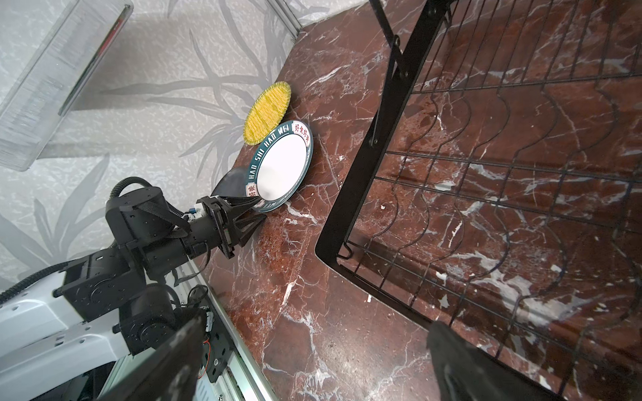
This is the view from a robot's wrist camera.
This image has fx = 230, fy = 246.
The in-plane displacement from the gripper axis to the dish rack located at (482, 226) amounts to 0.177 metres to the right and 0.040 metres down.
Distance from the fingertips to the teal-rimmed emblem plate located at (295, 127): 0.447 metres.
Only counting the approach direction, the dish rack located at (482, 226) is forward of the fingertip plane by 0.141 metres.
